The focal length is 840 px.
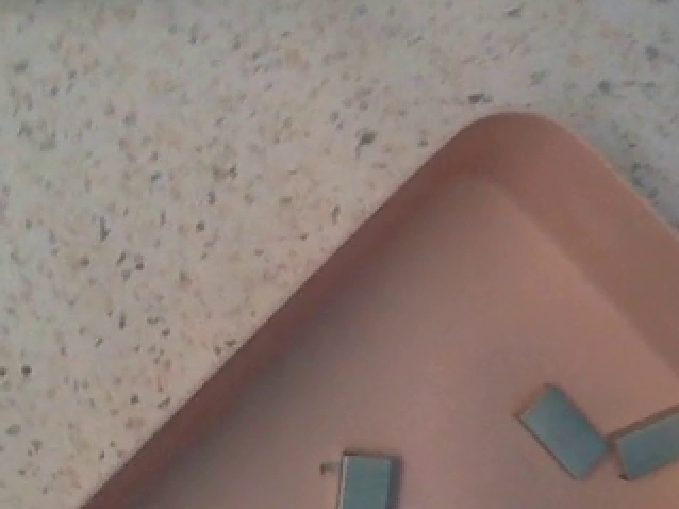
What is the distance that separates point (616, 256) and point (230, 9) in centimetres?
11.4

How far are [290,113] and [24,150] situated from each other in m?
0.063

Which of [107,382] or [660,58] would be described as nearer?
[107,382]

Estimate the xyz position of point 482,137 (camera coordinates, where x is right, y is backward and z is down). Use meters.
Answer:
(0.033, -0.190, -0.027)

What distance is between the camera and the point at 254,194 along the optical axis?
8.42 inches

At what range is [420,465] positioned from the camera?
0.213 metres

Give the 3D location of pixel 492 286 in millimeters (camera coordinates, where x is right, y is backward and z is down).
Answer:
(41, -219, 9)

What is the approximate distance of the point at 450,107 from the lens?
0.724ft

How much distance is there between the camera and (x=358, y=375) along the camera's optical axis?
213mm

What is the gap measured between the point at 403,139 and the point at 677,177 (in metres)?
0.079

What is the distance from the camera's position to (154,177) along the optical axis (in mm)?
212

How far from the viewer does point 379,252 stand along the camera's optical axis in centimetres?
21.3

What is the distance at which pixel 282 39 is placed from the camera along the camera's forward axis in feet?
0.712

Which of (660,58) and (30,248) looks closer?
(30,248)

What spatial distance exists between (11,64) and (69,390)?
0.078 metres

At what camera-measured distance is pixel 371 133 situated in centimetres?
21.8

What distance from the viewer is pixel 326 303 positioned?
211mm

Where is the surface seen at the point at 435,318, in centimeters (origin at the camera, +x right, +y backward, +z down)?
(2.5, -21.6, 1.7)

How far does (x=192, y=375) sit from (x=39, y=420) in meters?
0.037
